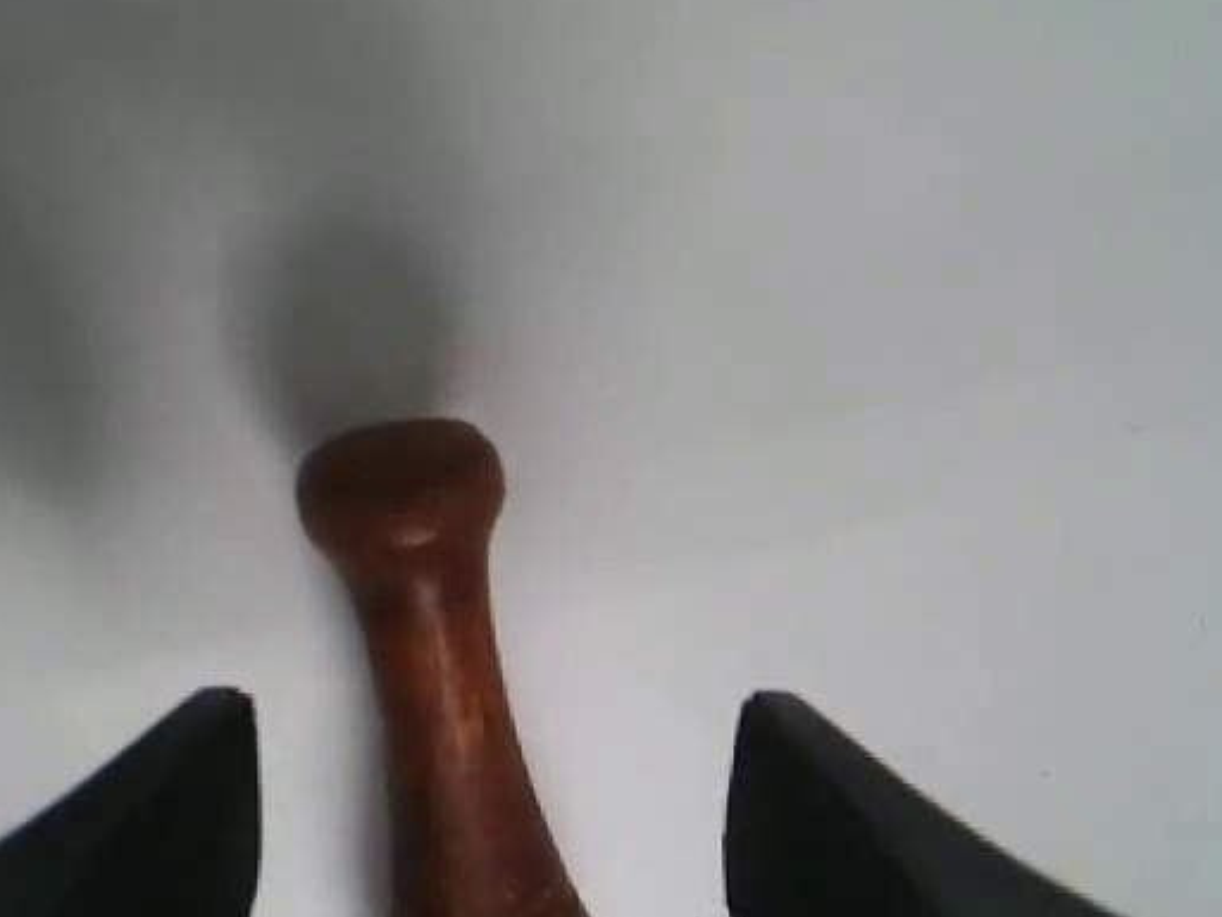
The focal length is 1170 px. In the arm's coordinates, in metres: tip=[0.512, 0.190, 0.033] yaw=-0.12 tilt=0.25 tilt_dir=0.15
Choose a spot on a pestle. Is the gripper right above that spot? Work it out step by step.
Pestle: at (463, 818)
Spot straight below the gripper: (447, 735)
Error right in the picture ≈ 0.001 m
Error up in the picture ≈ -0.011 m
Picture right, in the arm's axes = (cos(yaw), sin(yaw)) = (cos(-0.12), sin(-0.12)) = (0.993, -0.120)
Picture up, in the arm's axes = (-sin(yaw), cos(yaw)) = (0.120, 0.993)
Move = error right × picture right + error up × picture up = 0.001 × (0.993, -0.120) + (-0.011) × (0.120, 0.993) = (0.000, -0.011) m
Target = tip + move = (0.512, 0.190) + (0.000, -0.011) = (0.512, 0.179) m
Distance to move = √(0.000² + (-0.011)²) = 0.011 m
Lined up (within 0.02 m)? 0.011 < 0.02, so yes
